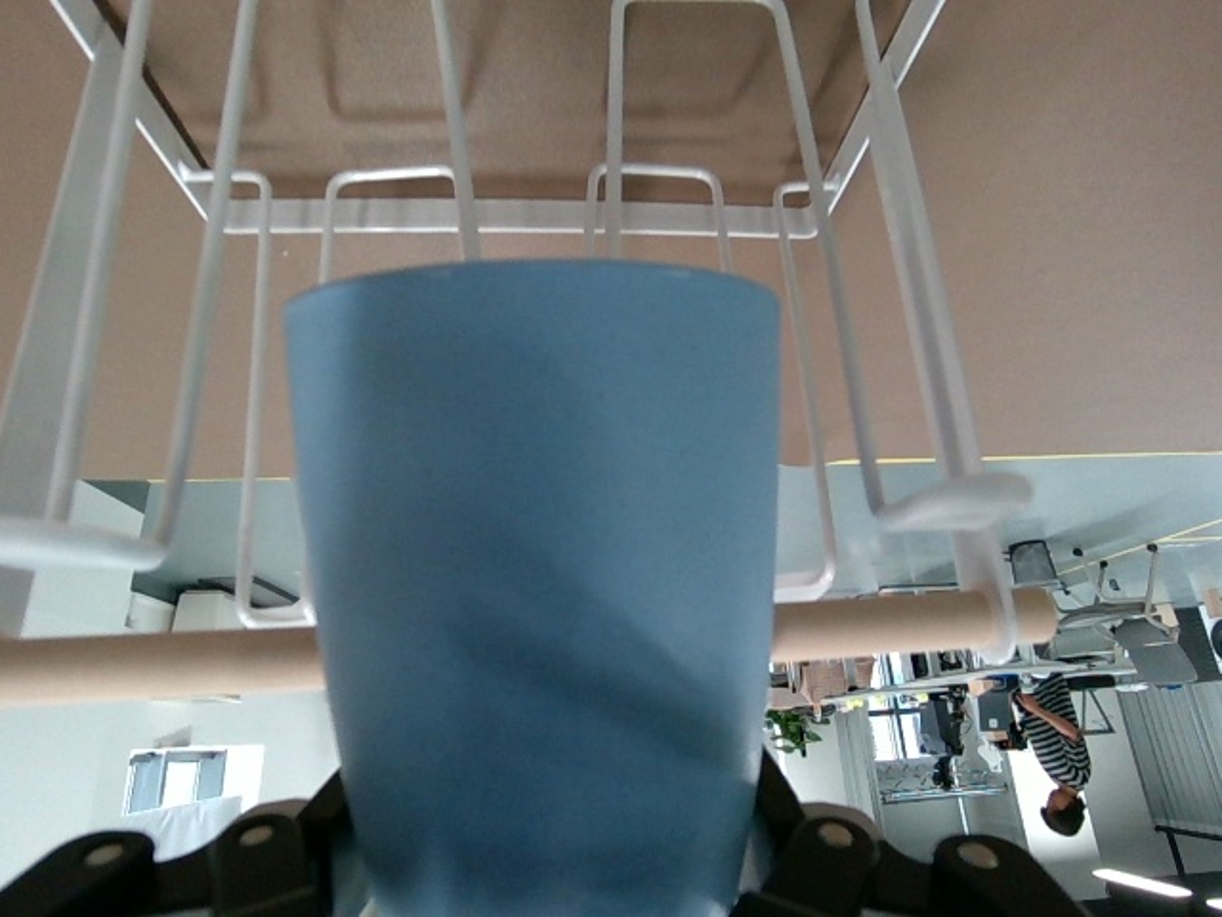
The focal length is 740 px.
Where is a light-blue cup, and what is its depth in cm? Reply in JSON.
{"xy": [537, 440], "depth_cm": 8.7}
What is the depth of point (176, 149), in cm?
23.7
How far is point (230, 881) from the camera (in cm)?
9.5
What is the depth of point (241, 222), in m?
0.269
